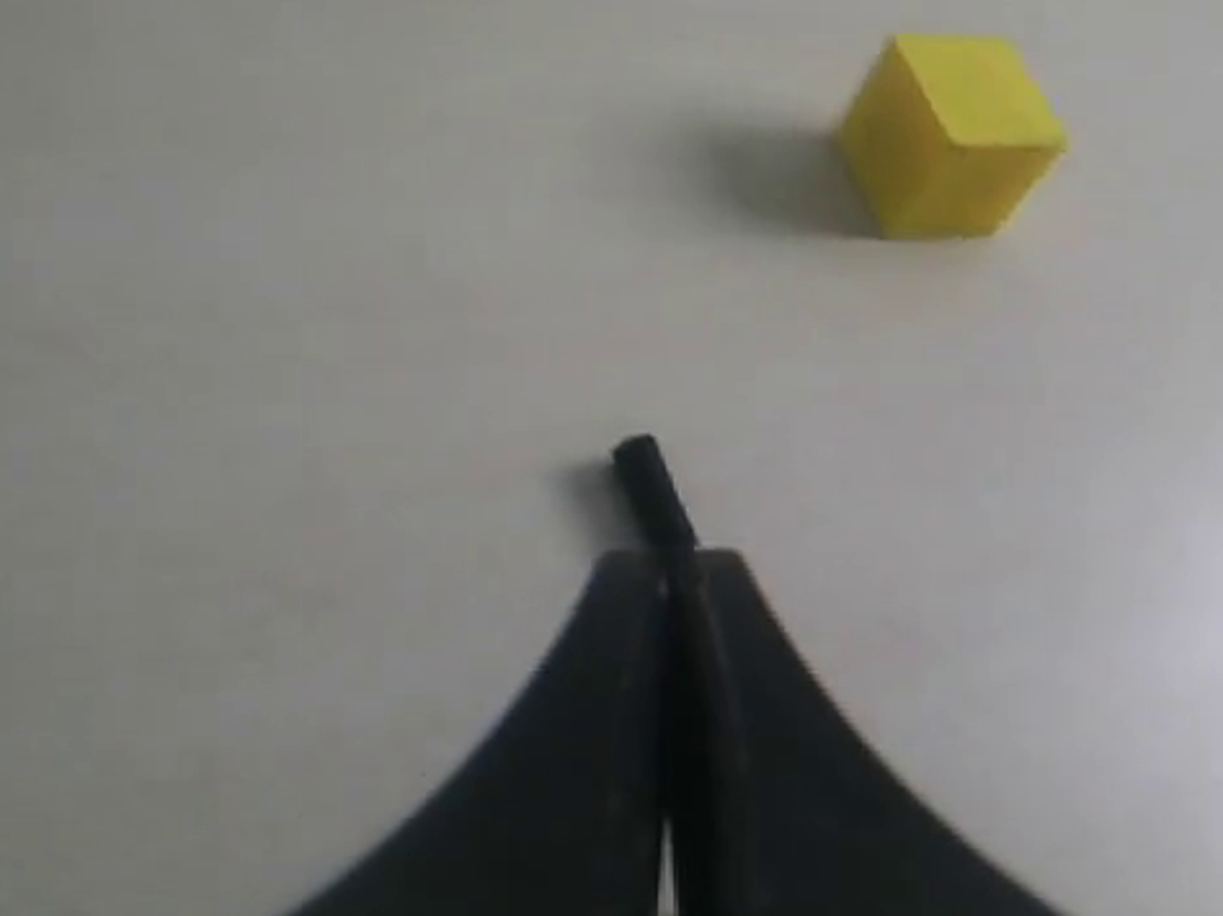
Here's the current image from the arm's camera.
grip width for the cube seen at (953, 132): 86 mm.
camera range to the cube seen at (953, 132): 498 mm.
